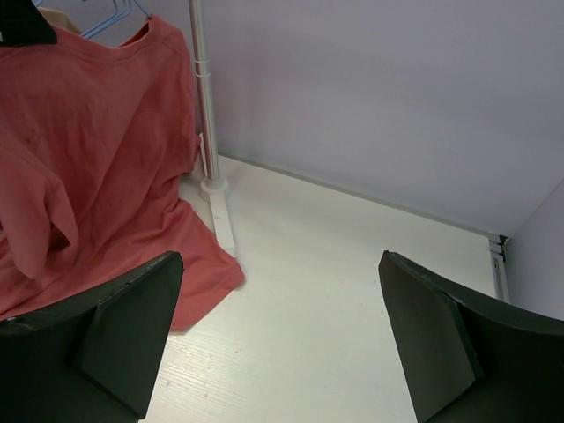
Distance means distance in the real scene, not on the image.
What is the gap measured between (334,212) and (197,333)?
35.7 cm

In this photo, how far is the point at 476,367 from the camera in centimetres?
7.4

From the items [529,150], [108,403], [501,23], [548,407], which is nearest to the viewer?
[548,407]

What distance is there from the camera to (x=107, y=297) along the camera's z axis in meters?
0.093

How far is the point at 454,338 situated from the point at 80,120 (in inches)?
20.63

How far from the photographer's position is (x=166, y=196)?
65.7cm

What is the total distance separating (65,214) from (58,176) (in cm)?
5.9

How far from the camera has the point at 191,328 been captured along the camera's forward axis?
0.510 metres

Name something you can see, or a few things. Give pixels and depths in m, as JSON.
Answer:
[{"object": "t-shirt", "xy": [88, 132], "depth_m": 0.491}]

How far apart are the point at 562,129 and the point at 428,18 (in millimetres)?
293

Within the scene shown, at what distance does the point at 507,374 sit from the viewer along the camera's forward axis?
6.4cm

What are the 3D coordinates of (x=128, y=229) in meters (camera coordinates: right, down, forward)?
(-0.259, 0.033, 0.595)

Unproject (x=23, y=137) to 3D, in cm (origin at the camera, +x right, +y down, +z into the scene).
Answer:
(-30.4, -8.7, 40.8)

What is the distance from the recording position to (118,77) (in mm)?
503

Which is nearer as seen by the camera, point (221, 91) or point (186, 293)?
point (186, 293)

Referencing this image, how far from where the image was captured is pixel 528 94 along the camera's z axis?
555 millimetres

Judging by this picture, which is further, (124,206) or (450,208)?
(450,208)

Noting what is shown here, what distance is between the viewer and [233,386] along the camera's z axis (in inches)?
18.13
